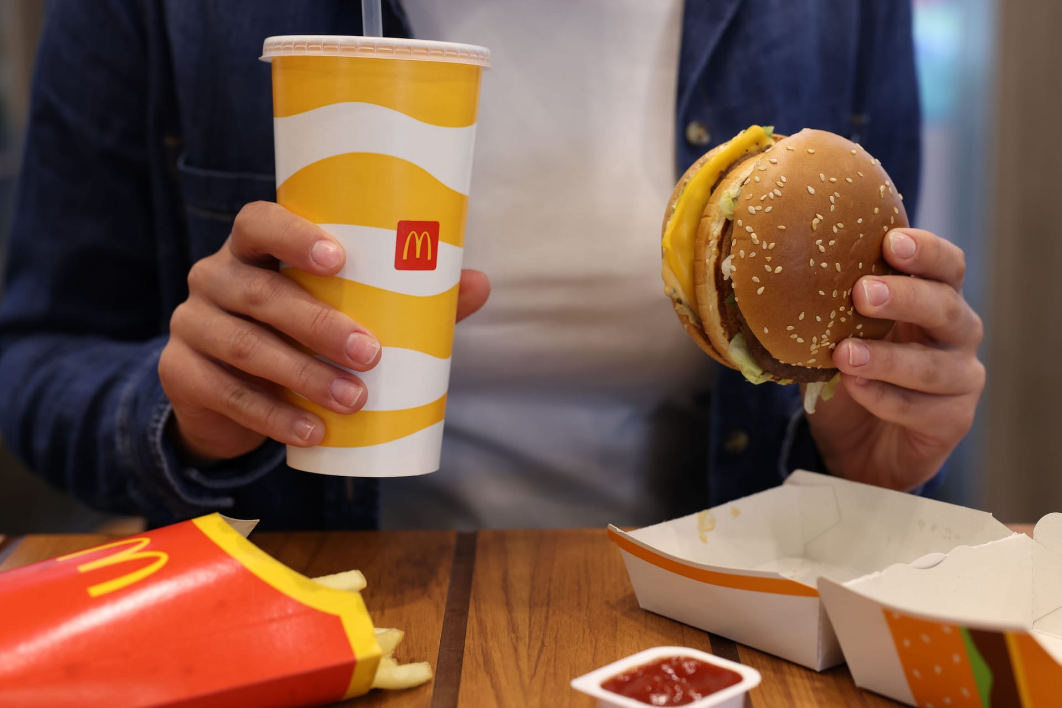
Q1. Estimate depth: the burger box near (787, 560). Tell me briefly.
A1. About 61.0 cm from the camera.

Q2. Taking the mcdonald's drink cup near (384, 221) as the closer one, how much farther is the point at (88, 102)? Tell me briefly.
A2. Roughly 20.9 cm.

Q3. Find how much deeper the point at (31, 366) is than the sesame seed bun near (789, 254) in this image. Tell me briefly.
A3. Looks like 17.9 cm.

